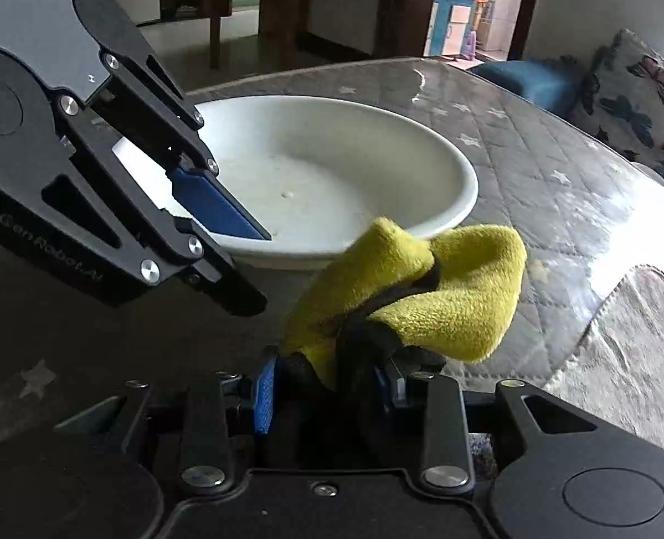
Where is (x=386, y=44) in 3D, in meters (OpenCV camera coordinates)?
(0.327, -1.336, 2.188)

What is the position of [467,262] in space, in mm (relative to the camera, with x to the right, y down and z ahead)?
(44, -2, 129)

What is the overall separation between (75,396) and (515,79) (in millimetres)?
1289

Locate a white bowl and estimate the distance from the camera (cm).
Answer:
(325,164), 29.1 cm

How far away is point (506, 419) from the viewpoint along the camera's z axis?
75 millimetres

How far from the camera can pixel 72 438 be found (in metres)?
0.059

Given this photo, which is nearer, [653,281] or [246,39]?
[653,281]

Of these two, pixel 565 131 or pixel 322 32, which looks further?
pixel 322 32

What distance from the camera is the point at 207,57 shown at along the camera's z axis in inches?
98.90

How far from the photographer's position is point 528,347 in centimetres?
20.8

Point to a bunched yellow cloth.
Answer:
[414,291]

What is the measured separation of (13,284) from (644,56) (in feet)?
5.883

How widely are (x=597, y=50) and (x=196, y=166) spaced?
189.5cm

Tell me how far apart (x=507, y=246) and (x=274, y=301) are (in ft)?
0.417

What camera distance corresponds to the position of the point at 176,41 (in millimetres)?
2839

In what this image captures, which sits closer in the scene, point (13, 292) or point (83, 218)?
point (83, 218)

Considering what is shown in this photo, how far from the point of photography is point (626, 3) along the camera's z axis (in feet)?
3.699

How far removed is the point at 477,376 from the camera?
0.191 meters

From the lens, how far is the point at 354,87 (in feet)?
1.495
